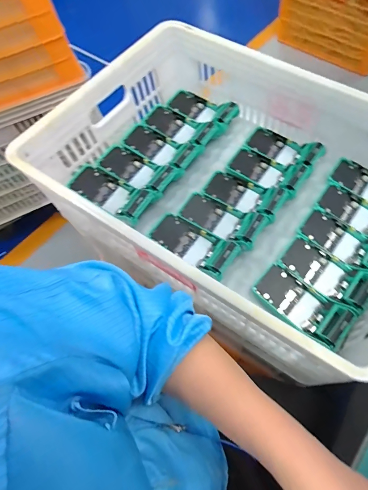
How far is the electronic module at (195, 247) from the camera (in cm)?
56.4
